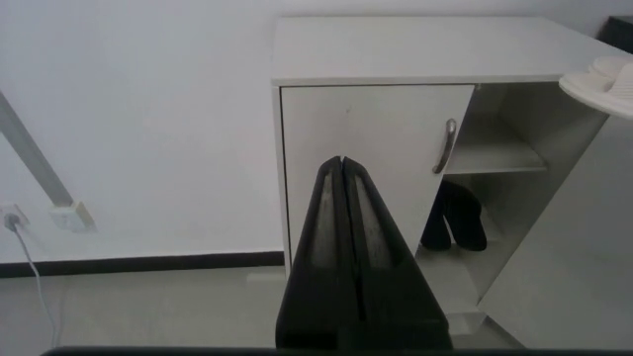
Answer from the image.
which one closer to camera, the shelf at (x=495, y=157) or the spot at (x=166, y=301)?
Pretty sure it's the shelf at (x=495, y=157).

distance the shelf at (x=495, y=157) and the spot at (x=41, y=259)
roughly 1.131 m

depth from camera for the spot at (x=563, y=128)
It's 0.503 m away.

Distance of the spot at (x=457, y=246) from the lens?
I'd estimate 0.858 m.

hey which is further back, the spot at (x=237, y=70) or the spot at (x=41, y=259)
The spot at (x=41, y=259), it's more distant.

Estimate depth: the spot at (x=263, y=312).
Somewhere near 0.854 m.

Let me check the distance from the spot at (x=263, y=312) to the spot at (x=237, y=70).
I'd say 0.611 m.

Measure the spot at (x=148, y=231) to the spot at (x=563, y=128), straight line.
I'd say 0.910 m.

